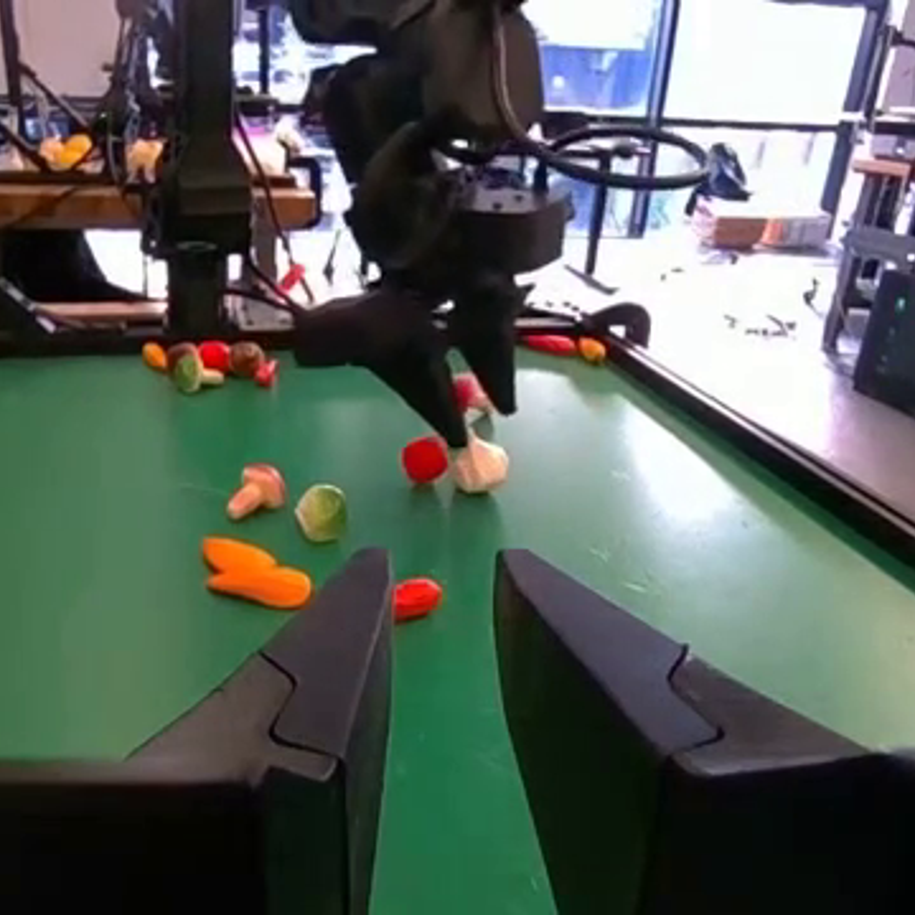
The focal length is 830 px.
The axial distance from the jaws to the carrot at pixel (x=275, y=588) is 247 millimetres.
In this image, the carrot at pixel (x=275, y=588) sits on the gripper's left.
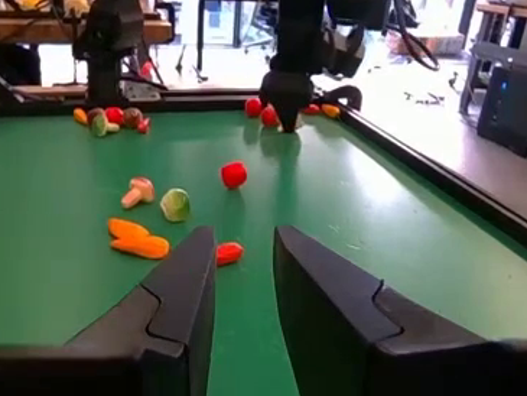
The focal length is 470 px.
The axial distance from the jaws to the carrot at pixel (x=143, y=246) is 248 millimetres.
In this image, the carrot at pixel (x=143, y=246) sits on the gripper's left.
